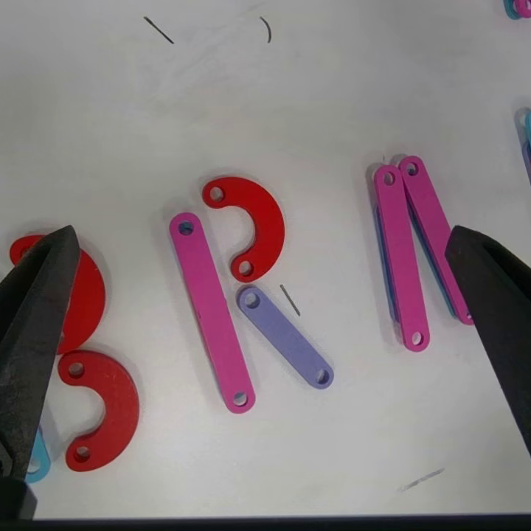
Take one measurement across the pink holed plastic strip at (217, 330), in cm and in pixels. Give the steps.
Real size ≈ 13.1 cm
Edge pixels: (181, 214), (243, 412)
Size in pixels = sqrt((243 - 181)^2 + (412 - 214)^2) = 207 px
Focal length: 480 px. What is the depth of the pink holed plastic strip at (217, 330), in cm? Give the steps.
Depth = focal length * real size / size in pixels = 480 * 13.1 / 207 = 30.4 cm
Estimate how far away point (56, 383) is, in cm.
28.3
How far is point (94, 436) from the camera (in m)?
0.28
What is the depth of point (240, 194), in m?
0.30
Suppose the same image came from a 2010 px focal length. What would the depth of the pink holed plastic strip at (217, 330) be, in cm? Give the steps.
Depth = focal length * real size / size in pixels = 2010 * 13.1 / 207 = 127.2 cm
